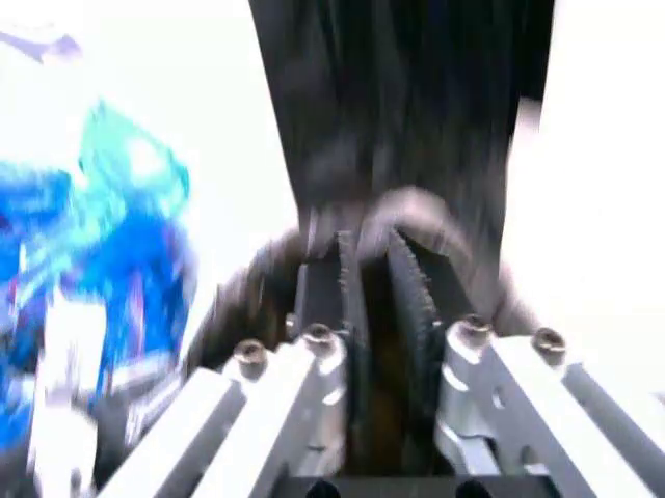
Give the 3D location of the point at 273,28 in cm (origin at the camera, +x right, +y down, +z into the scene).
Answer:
(-5.5, -16.5, 32.7)

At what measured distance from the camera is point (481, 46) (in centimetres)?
28.0

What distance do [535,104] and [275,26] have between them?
0.817ft

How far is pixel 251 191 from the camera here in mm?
578

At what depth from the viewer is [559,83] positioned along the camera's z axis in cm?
34.8

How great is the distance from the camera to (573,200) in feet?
1.28

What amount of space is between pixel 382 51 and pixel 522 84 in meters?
0.12

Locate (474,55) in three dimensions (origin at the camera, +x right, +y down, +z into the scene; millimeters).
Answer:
(123, -126, 284)

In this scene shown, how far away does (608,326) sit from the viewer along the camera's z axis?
0.44m

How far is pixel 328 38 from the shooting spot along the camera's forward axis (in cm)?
32.1

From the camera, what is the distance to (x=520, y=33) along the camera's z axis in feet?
0.92

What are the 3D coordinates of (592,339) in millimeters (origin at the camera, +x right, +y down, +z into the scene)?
(357, 89, 453)

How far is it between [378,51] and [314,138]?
0.10 metres

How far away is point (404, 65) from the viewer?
30.7 cm

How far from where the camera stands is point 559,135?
0.37m
